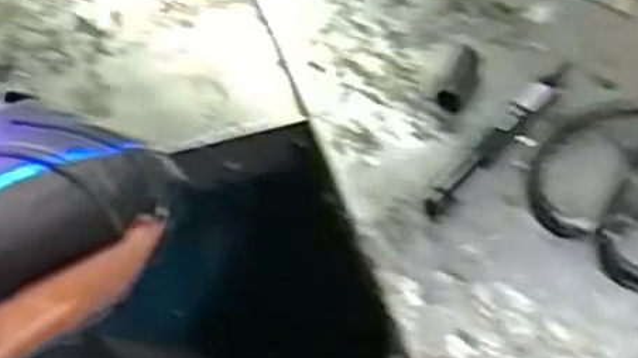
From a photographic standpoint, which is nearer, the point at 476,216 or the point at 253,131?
the point at 476,216

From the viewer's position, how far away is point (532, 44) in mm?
494

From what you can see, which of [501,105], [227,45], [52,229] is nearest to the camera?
[52,229]

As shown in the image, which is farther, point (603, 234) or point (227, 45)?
point (227, 45)

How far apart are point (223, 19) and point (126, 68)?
0.067m

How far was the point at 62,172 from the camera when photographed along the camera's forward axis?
0.814 feet

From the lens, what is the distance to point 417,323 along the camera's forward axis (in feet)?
1.304

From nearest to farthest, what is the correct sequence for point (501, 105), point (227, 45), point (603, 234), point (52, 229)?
1. point (52, 229)
2. point (603, 234)
3. point (501, 105)
4. point (227, 45)

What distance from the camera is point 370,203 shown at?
1.426 feet

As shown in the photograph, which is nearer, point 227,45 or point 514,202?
point 514,202

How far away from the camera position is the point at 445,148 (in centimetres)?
45.0

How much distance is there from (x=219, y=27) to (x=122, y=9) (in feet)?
0.214

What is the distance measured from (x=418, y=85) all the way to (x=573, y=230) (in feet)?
0.387

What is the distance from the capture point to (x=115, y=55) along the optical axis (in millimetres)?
509

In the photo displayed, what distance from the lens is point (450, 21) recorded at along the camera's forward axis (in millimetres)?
511

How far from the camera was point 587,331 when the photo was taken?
392 mm

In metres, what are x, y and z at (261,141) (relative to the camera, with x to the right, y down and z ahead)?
(-0.031, -0.021, 0.479)

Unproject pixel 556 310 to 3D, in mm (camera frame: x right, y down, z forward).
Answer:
(107, 59, 400)

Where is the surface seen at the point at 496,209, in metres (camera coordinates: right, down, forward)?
(0.086, 0.014, 0.430)

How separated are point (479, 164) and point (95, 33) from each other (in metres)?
0.246

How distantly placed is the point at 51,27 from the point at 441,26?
9.32 inches

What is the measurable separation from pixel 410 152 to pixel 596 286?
11.1 cm

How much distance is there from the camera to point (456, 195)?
0.429 meters
